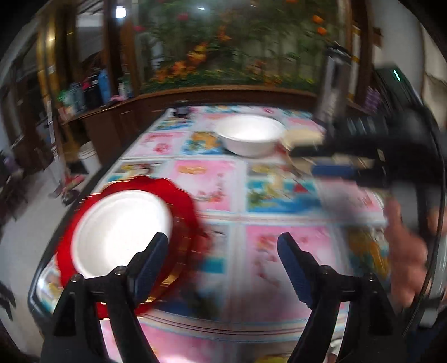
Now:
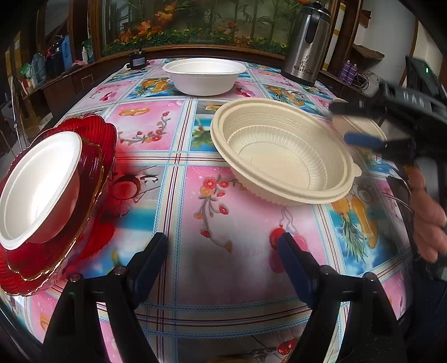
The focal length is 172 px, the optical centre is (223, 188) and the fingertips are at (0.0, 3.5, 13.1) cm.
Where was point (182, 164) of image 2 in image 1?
[242, 223]
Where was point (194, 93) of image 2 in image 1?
[242, 153]
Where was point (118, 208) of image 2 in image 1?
[192, 255]
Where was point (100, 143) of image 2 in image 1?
[175, 204]
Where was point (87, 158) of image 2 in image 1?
[173, 220]
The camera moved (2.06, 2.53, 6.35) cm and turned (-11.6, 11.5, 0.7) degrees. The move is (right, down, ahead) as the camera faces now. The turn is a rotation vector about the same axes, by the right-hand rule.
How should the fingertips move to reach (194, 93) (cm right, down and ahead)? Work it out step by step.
Same point in image 1: (242, 153)
Lens distortion: too large to triangulate
Depth ~ 25.5 cm
Right of the camera ~ -4.9 cm
Down from the camera ~ -16.0 cm
Offset = (right, down, depth) - fingertips = (-4.9, -16.0, 25.5) - (0.0, 3.5, 13.1) = (-4.9, -19.5, 12.4) cm
Between the fingers? no
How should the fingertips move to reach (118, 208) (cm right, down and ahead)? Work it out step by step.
Same point in image 1: (192, 255)
Lens distortion: too large to triangulate
Depth ~ 13.1 cm
Right of the camera ~ -9.3 cm
Down from the camera ~ 1.8 cm
Offset = (right, down, depth) - fingertips = (-9.3, 1.8, 13.1) - (0.0, 3.5, 13.1) = (-9.3, -1.7, 0.0) cm
Between the fingers? no
